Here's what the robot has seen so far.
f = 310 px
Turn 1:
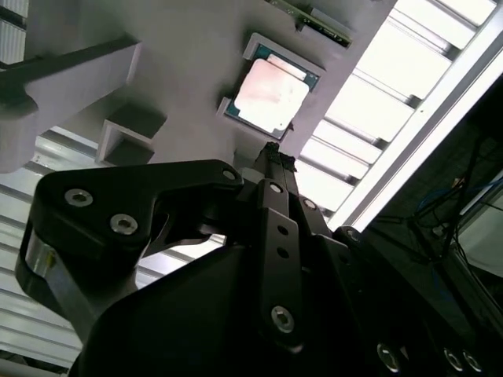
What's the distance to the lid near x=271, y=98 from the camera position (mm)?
I'd estimate 219 millimeters.
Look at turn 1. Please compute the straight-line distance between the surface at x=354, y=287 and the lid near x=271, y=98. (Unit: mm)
Approximately 165 millimeters.
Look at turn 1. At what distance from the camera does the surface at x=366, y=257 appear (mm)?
Roughly 106 millimeters.
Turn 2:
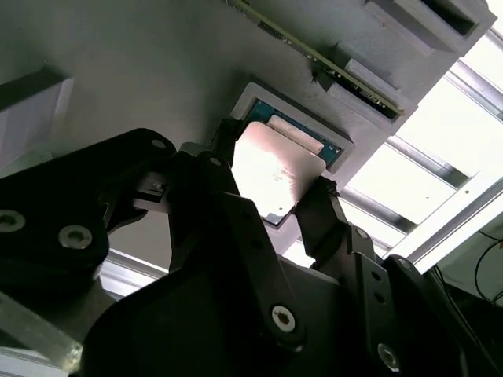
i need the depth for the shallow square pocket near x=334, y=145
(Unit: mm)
About 144 millimeters.
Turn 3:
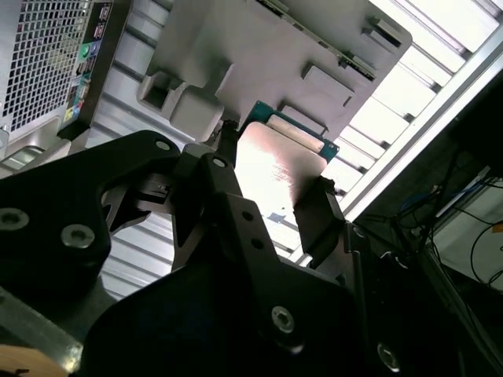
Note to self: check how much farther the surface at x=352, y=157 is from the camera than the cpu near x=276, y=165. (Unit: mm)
237 millimeters, approximately.
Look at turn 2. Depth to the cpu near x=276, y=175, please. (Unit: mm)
Looks like 147 millimeters.
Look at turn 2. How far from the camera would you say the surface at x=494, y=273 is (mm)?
Somewhere near 1223 millimeters.
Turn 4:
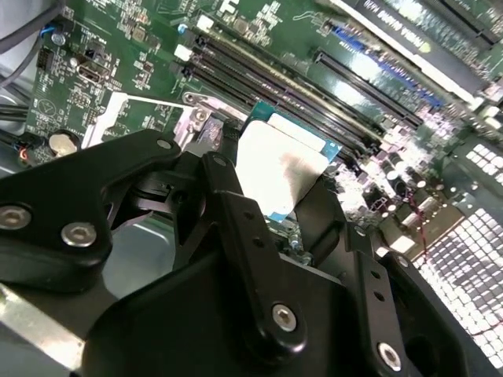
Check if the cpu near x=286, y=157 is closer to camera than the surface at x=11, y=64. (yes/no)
yes
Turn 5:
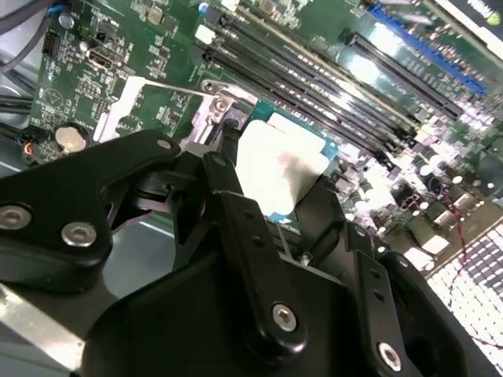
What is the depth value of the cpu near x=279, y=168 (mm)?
147 millimeters.
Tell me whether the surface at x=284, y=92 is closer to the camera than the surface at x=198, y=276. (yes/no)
no
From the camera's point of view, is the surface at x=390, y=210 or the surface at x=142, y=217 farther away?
The surface at x=390, y=210 is deeper.
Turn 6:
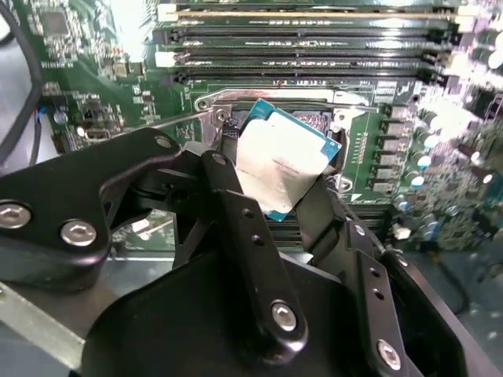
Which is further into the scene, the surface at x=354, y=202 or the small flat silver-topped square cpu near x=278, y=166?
The surface at x=354, y=202 is more distant.
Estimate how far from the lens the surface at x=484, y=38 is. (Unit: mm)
It's about 164 millimeters away.
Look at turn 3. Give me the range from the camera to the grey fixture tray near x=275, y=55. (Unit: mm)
That's 316 millimeters.
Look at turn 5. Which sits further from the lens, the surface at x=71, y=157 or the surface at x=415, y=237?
The surface at x=415, y=237, I'd say.
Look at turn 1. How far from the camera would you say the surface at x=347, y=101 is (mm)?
Roughly 240 millimeters.
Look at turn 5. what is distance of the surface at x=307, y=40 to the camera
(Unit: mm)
Maybe 183 millimeters.
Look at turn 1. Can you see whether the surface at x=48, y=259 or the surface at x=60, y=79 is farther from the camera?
I'd go with the surface at x=60, y=79.
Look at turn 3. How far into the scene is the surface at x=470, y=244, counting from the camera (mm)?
Approximately 1335 millimeters.
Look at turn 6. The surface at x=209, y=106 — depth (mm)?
I'd estimate 184 millimeters.
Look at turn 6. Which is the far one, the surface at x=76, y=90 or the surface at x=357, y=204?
Farther: the surface at x=357, y=204
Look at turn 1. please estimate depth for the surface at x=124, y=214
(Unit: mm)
Around 75 millimeters.
